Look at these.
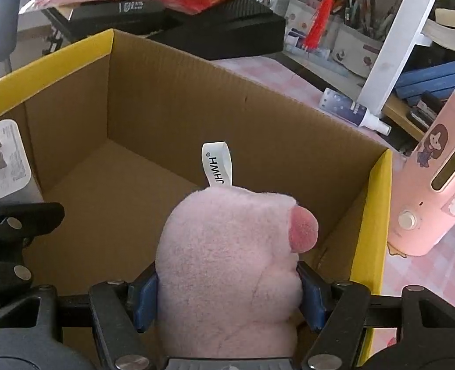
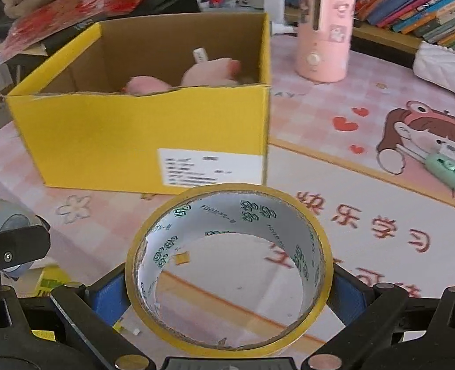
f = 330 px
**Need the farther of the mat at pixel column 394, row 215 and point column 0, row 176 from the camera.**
Point column 0, row 176 is the farther one.

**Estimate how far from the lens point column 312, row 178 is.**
The depth is 31.9 cm.

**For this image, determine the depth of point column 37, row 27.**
Estimated at 72.2 cm.

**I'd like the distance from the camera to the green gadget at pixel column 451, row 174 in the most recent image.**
Maybe 29.9 cm.

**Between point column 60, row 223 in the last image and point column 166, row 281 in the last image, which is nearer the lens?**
Point column 166, row 281 in the last image, it seems.

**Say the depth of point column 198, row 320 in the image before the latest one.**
It's roughly 10.6 cm from the lens.

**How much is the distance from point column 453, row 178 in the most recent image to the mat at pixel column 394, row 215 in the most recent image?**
Straight line: 9.9 cm.

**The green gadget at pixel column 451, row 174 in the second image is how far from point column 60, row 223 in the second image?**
About 40.8 cm apart.

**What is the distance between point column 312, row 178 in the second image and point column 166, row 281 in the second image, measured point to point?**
Roughly 17.2 cm in a straight line.

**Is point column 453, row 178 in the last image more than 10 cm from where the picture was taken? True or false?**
True.

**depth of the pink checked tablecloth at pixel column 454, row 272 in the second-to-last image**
That's 29.8 cm.

